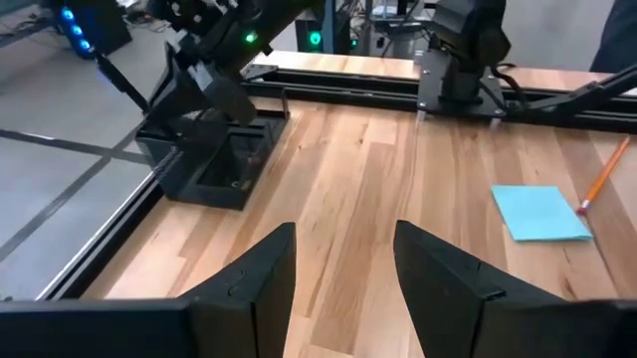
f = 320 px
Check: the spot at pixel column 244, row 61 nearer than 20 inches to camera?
yep
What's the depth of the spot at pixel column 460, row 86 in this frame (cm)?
roughly 46.8 centimetres
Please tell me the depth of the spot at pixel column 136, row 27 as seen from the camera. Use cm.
roughly 323.0 centimetres
